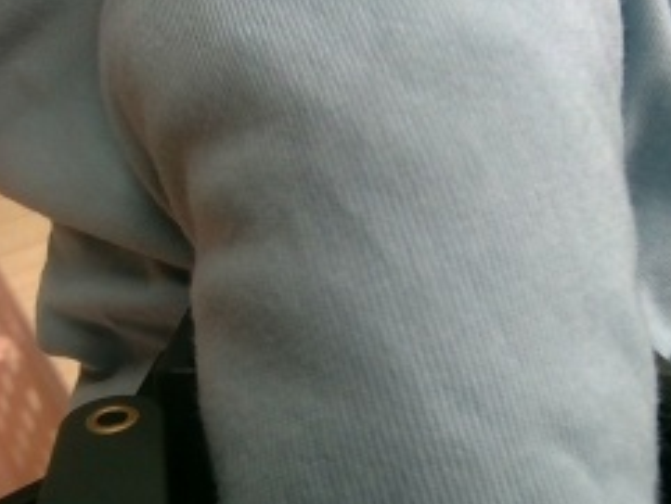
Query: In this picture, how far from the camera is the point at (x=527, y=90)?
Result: 0.061 m
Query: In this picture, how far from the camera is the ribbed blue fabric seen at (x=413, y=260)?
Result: 0.055 m
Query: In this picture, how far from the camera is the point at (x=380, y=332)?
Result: 0.054 m
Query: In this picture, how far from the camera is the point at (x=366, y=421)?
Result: 0.053 m
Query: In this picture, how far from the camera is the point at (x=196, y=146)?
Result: 0.066 m
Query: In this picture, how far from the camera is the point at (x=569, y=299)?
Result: 0.058 m
